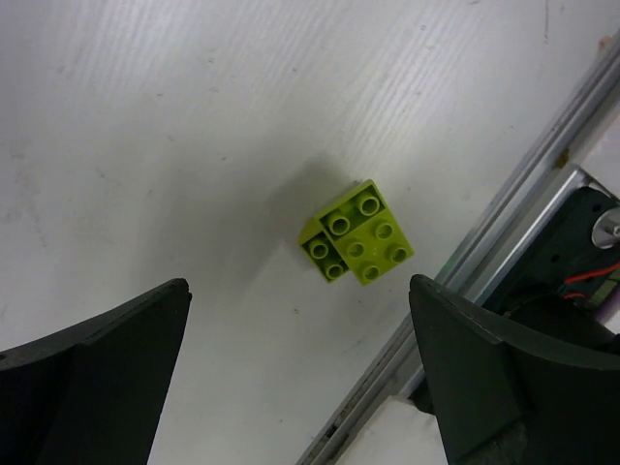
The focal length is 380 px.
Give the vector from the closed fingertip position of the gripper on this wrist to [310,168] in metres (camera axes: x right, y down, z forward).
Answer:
(0.004, -0.055, 0.053)

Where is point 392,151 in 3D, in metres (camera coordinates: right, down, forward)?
(0.044, -0.045, 0.207)

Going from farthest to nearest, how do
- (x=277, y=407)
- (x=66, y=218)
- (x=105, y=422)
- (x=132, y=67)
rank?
(x=277, y=407), (x=66, y=218), (x=132, y=67), (x=105, y=422)

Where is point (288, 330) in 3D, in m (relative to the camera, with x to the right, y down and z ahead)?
(-0.015, 0.061, 0.244)

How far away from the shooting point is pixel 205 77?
0.573 feet

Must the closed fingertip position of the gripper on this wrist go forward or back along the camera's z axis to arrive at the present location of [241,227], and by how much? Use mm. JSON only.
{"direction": "forward", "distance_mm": 59}

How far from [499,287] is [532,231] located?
0.147ft

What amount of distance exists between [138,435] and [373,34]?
0.612 feet

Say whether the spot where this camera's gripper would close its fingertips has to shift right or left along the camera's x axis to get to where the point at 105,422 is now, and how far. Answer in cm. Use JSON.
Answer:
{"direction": "left", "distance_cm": 4.3}

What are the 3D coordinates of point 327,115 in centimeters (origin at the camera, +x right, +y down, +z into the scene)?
(0.8, -6.0, 19.3)

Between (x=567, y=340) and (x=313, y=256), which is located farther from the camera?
(x=567, y=340)

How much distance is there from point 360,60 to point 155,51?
9.4cm

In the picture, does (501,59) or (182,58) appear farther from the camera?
(501,59)

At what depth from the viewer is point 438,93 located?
0.654ft

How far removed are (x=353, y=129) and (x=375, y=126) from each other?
0.040ft

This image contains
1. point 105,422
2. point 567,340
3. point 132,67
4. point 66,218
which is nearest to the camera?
point 105,422

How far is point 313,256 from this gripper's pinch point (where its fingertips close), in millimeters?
47

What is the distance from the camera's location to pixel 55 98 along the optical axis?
0.544 ft

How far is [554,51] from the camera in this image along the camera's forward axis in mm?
203

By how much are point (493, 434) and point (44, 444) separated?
89 millimetres

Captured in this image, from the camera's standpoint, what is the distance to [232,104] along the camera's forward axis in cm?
18.2

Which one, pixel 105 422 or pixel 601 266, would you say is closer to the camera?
pixel 105 422

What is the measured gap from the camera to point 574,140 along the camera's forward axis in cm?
23.5

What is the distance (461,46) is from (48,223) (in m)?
0.225

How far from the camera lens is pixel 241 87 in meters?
0.180

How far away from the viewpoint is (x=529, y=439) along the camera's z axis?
2.70 inches

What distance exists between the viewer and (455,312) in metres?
0.102
